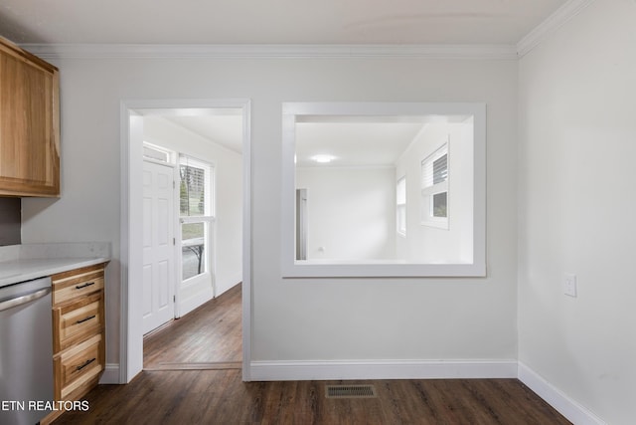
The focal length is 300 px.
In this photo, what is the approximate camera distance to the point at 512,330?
91.4 inches

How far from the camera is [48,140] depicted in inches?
86.0

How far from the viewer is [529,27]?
2.04 m

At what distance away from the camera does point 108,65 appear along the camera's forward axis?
229 centimetres

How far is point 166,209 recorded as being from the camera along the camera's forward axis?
3623 mm

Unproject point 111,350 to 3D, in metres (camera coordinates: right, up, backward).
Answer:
(-1.55, -1.04, -2.29)

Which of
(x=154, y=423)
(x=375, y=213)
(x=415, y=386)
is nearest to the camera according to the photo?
(x=154, y=423)

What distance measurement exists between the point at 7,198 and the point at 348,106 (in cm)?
258

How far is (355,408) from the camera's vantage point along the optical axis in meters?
1.97

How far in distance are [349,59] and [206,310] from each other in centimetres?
355

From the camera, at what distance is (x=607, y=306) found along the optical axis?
5.34 ft

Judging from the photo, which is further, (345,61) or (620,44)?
(345,61)

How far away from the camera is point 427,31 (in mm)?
2080

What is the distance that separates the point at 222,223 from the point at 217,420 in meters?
3.51

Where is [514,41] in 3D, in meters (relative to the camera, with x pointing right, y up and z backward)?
(1.42, 1.24, -2.20)

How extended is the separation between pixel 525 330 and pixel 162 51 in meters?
3.39

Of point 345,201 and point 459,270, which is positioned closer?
point 459,270

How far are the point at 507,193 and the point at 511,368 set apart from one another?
133cm

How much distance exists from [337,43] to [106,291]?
252cm

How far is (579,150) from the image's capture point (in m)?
1.79

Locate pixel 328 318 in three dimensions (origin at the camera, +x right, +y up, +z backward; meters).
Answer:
(0.08, -0.81, -2.33)

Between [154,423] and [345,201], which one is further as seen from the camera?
[345,201]

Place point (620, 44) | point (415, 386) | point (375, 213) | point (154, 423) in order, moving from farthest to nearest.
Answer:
1. point (375, 213)
2. point (415, 386)
3. point (154, 423)
4. point (620, 44)
